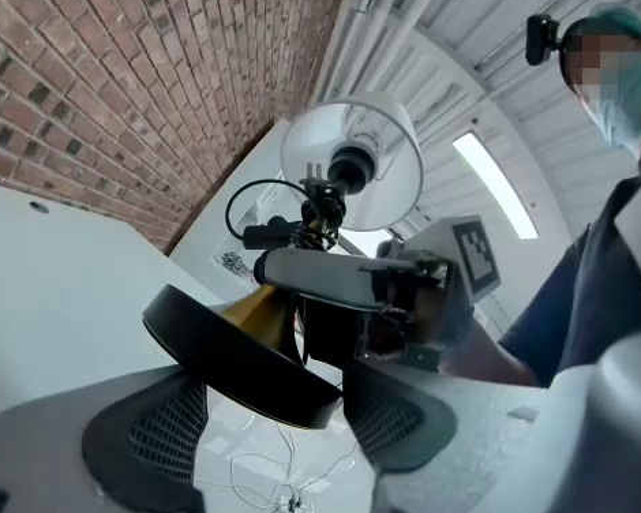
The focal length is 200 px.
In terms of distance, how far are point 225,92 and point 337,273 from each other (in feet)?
3.498

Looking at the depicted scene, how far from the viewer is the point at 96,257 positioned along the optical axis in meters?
0.345

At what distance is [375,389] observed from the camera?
0.068m

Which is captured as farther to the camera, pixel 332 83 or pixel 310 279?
pixel 332 83

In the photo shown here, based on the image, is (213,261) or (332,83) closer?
(213,261)

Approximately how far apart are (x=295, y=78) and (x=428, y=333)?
171.0 centimetres

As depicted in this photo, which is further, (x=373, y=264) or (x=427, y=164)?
(x=427, y=164)

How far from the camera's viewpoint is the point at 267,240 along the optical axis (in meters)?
0.190

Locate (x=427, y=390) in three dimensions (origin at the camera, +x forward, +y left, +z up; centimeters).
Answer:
(5.4, -3.4, -4.0)

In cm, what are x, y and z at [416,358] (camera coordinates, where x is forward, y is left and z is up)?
(13.6, -7.1, -7.1)

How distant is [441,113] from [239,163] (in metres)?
1.792

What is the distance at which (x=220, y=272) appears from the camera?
49.75 inches

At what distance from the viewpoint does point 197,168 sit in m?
0.946

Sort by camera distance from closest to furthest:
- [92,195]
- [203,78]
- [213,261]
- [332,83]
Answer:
[92,195]
[203,78]
[213,261]
[332,83]

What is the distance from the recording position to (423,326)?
0.127 m

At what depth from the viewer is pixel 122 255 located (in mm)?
462

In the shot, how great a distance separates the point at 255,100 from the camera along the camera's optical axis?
3.295 ft

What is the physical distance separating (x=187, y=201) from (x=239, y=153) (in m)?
0.514

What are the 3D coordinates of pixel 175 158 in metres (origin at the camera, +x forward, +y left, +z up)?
(0.732, 0.631, 0.453)

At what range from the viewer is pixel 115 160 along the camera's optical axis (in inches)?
17.21

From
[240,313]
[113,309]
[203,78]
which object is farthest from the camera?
[203,78]

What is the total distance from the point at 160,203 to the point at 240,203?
535 millimetres

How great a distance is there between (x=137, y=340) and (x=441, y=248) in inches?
20.32
